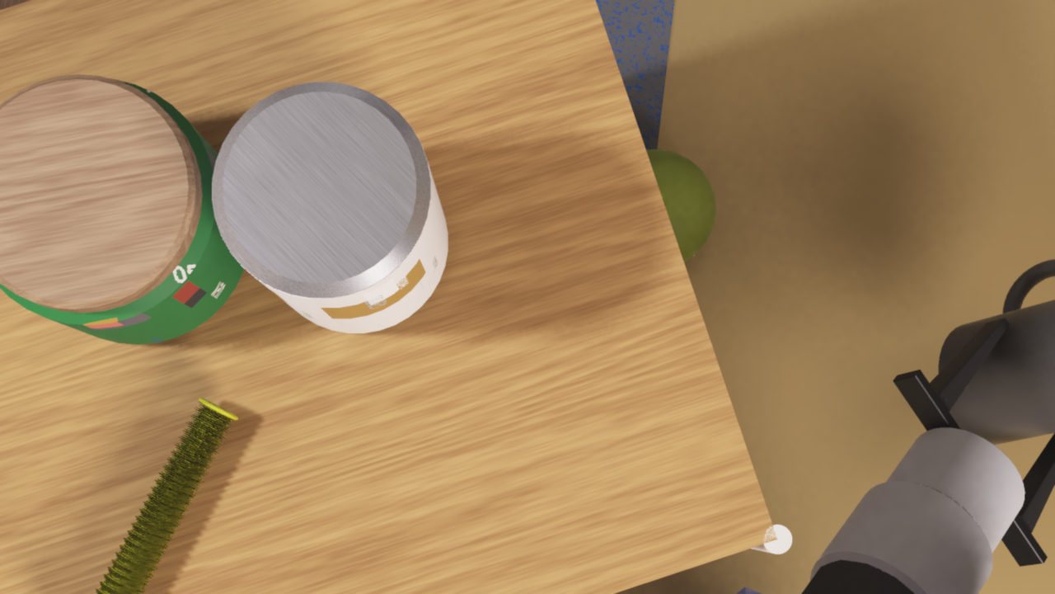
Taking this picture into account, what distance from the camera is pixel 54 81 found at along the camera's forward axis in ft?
1.866

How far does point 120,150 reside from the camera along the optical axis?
1.857 ft

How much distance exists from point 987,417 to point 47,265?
1.957 feet

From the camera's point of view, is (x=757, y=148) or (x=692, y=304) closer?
(x=692, y=304)

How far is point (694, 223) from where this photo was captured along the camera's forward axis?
109.0cm

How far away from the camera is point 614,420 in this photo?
0.655 meters

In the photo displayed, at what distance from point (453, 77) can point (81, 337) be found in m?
0.166

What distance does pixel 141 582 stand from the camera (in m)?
0.632

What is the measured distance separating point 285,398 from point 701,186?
1.614ft

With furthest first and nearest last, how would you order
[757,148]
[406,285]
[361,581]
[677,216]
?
1. [757,148]
2. [677,216]
3. [361,581]
4. [406,285]

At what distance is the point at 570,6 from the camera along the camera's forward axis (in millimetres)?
672

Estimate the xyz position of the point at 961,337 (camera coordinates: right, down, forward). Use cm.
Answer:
(24.3, 2.3, 101.4)

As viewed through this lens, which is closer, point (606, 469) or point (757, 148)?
point (606, 469)

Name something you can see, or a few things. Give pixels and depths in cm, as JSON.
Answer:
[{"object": "bolt", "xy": [167, 502], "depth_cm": 63.3}, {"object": "can", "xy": [332, 206], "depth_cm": 54.0}]

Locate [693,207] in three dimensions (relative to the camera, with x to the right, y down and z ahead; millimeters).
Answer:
(100, -54, 1089)

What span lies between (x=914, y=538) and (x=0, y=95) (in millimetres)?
472

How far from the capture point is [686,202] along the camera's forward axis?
3.565ft

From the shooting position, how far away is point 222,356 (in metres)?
0.658
